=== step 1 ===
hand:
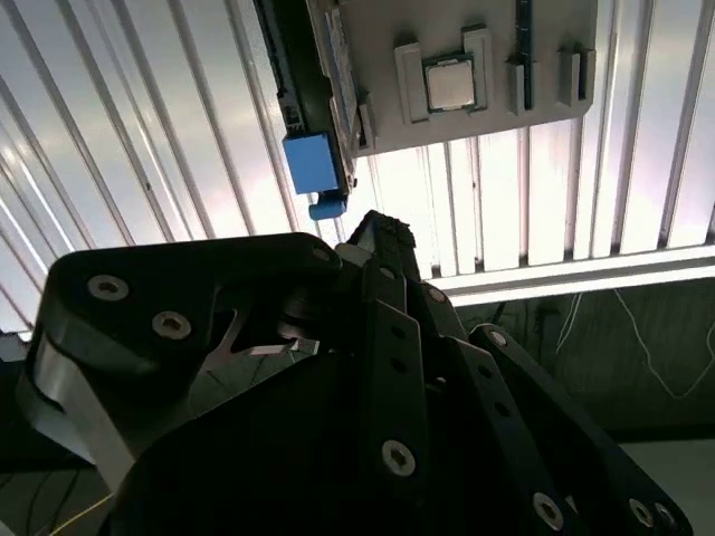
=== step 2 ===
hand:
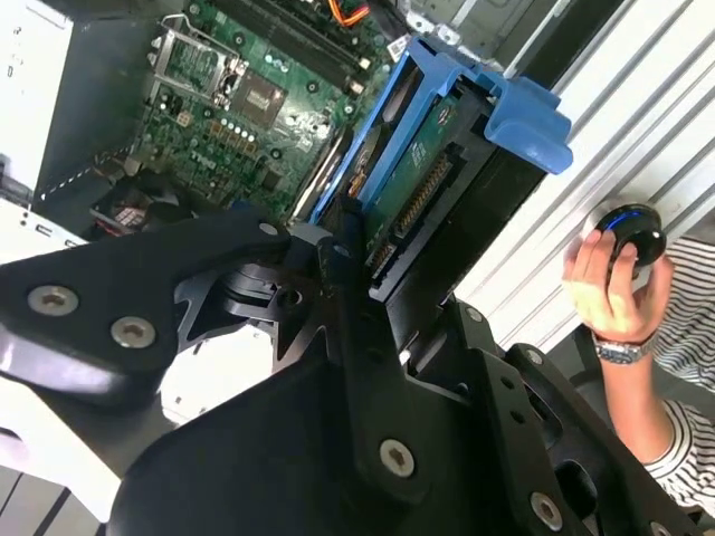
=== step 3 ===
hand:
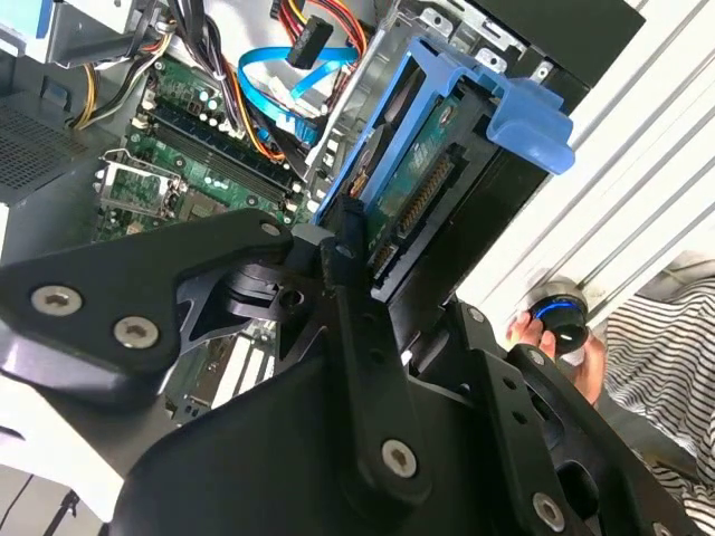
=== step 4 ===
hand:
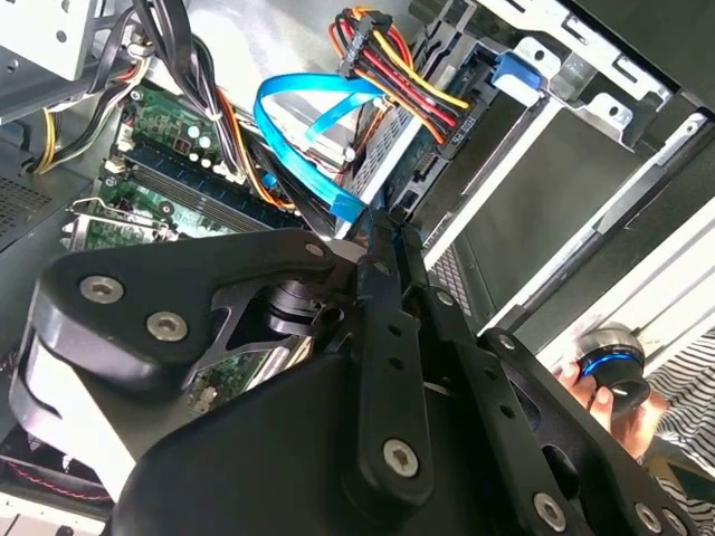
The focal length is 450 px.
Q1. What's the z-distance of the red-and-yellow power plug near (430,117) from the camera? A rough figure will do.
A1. 164 mm

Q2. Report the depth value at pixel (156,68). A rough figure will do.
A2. 292 mm

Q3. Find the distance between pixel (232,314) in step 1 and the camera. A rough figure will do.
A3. 97 mm

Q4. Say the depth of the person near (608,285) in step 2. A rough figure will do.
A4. 439 mm

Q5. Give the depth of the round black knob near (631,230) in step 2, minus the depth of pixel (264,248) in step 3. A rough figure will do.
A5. 323 mm

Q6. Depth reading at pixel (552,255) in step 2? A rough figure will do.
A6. 499 mm

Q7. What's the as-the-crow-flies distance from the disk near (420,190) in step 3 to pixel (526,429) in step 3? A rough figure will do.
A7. 61 mm

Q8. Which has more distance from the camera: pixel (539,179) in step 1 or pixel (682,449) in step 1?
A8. Pixel (682,449) in step 1

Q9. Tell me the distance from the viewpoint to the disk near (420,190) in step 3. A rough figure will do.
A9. 114 mm

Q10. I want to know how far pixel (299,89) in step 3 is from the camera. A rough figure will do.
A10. 323 mm

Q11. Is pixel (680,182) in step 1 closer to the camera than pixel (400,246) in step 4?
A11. No

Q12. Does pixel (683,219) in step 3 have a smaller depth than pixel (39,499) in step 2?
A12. Yes

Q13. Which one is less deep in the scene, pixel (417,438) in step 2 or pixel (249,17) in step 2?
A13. Pixel (417,438) in step 2

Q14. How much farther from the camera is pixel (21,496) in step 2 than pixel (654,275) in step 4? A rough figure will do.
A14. 744 mm

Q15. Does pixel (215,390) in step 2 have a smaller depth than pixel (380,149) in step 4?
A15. No

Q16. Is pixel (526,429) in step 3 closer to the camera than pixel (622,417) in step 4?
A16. Yes

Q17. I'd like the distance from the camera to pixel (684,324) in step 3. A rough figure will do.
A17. 676 mm

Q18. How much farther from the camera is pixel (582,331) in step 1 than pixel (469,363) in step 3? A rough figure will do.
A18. 1362 mm

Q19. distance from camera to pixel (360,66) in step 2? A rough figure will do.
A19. 377 mm

